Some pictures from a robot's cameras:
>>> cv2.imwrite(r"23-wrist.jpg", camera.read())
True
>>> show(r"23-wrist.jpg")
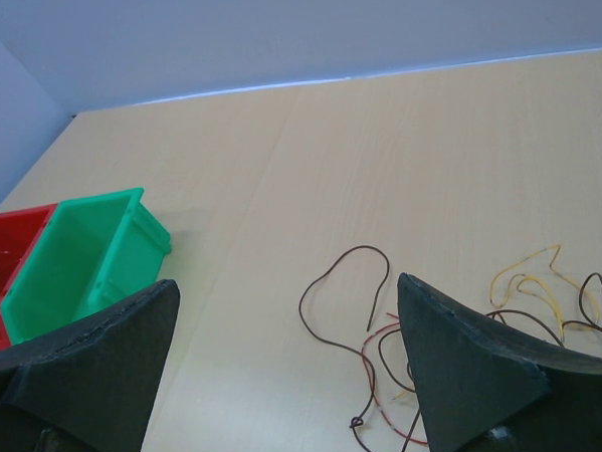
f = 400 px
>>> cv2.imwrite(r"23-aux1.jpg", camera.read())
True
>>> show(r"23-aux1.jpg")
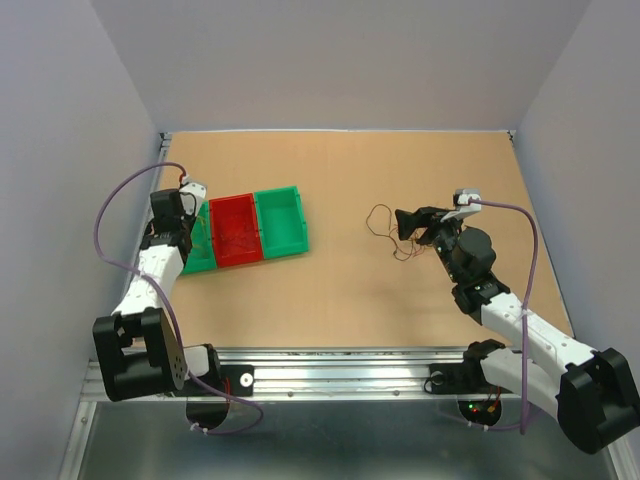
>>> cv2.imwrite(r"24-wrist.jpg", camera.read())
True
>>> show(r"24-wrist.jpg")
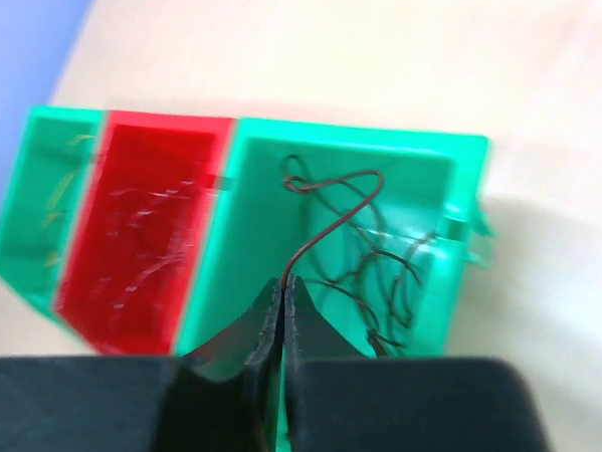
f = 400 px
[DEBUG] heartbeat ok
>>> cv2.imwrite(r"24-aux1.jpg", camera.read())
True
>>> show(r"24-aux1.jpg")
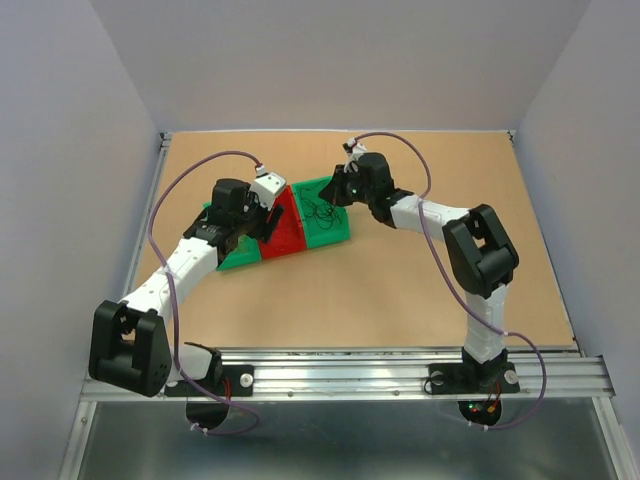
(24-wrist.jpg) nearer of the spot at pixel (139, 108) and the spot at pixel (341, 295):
The spot at pixel (341, 295).
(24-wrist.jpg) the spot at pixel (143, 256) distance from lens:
32 cm.
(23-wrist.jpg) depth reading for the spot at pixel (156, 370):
12 cm.
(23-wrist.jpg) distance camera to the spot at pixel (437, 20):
49 cm.
